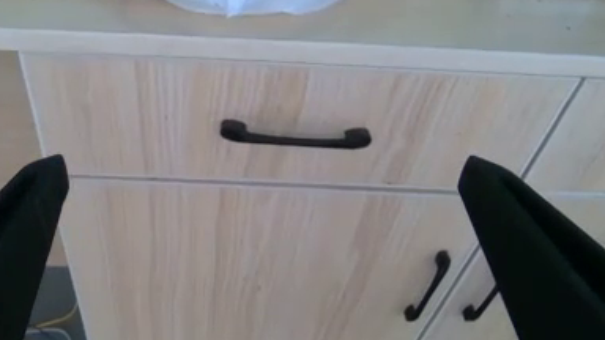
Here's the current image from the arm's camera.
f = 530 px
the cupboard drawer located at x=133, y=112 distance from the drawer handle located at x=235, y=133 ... 89 mm
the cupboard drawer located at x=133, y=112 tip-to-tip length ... 445 mm
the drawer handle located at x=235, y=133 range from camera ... 445 mm
